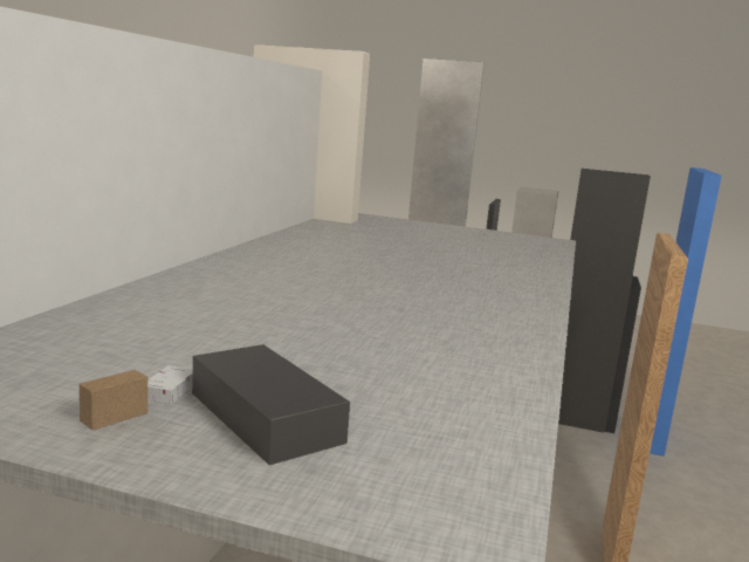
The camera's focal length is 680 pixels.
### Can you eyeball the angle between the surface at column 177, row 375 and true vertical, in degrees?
89

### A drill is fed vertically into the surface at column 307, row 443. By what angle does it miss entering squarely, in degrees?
90

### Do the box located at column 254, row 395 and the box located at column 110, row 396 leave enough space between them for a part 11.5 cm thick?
no

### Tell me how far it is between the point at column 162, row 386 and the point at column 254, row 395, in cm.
16.4

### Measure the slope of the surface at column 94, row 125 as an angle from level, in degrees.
90

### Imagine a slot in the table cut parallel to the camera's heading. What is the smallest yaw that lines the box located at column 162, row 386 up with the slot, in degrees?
10

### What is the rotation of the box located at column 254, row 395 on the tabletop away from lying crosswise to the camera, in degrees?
53

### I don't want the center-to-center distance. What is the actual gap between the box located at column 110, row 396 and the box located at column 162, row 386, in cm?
1.9

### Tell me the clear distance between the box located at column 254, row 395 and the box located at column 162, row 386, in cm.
1.1

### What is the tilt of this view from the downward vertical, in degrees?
76

